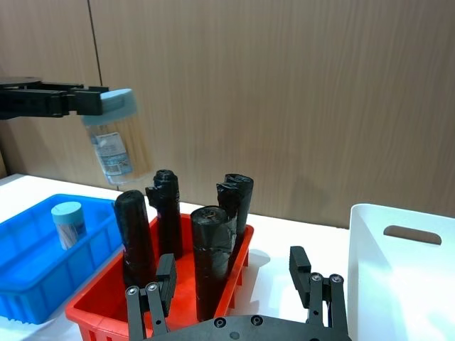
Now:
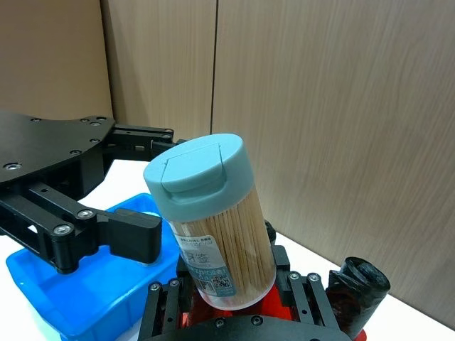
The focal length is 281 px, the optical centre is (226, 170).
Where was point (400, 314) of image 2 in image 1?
[281, 225]
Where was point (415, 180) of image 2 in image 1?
[263, 128]
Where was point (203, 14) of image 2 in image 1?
[81, 34]
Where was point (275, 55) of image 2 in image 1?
[149, 59]
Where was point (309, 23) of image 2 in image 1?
[168, 32]
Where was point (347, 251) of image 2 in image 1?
hidden
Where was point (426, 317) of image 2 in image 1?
[297, 222]
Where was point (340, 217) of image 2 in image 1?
[226, 172]
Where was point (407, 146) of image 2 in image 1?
[252, 106]
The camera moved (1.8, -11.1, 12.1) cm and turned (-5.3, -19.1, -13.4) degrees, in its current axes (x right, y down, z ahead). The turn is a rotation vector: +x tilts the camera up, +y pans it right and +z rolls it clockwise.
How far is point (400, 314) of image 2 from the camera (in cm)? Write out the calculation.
In image 1: (281, 225)
Lens distortion: small
With the camera's turn undone = (281, 225) rotated by (5.3, 19.1, 13.4) degrees = (373, 228)
Parallax in y = 228 - 314 = -86 px
Pixels from centre = 228 - 170 = 58 px
Depth = (focal length * move down - pixels from centre * move ahead) / parallax = (281 * (-11.1) - 58 * 12.1) / (-86) = (-3119.1 - 701.8) / (-86) = -3820.9 / (-86) = 44.4 cm
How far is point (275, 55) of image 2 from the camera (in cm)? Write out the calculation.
In image 1: (149, 59)
Lens distortion: small
With the camera's turn undone = (149, 59) rotated by (5.3, 19.1, 13.4) degrees = (274, 26)
Parallax in y = 26 - 55 = -29 px
Pixels from centre = 26 - 170 = -144 px
Depth = (focal length * move down - pixels from centre * move ahead) / parallax = (281 * (-11.1) - (-144) * 12.1) / (-29) = (-3119.1 - (-1742.4)) / (-29) = -1376.7 / (-29) = 47.5 cm
